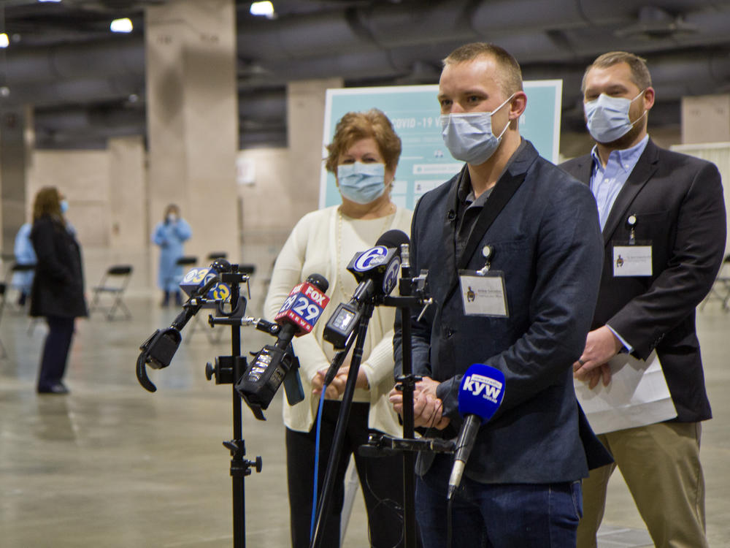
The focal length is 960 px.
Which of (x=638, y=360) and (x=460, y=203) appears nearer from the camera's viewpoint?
(x=460, y=203)

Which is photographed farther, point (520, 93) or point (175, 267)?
point (175, 267)

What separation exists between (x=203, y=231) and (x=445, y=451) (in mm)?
14614

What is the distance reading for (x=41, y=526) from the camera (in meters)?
4.25

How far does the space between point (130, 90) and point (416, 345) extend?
2110cm

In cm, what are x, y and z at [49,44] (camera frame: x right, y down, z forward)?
(-633, -459, 1933)

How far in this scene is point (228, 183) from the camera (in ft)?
53.7

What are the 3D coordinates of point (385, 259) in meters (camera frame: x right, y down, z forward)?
(0.04, -0.03, 1.86)

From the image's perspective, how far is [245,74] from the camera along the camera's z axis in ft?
61.8

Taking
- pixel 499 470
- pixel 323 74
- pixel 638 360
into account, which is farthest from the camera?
pixel 323 74

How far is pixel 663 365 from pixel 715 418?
4184 mm

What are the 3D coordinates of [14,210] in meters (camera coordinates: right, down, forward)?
(-5.55, -1.00, 15.29)

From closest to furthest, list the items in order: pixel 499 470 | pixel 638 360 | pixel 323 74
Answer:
pixel 499 470 < pixel 638 360 < pixel 323 74

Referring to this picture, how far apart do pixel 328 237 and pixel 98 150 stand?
1428 inches

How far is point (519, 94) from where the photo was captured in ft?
6.68

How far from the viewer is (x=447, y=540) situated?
1930mm

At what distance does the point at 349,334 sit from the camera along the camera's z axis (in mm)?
1776

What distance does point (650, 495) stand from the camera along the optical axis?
8.52ft

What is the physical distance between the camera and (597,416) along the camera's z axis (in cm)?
262

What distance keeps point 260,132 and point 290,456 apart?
3229 cm

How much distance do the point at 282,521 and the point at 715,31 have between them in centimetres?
1210

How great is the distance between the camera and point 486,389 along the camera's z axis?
5.54 feet
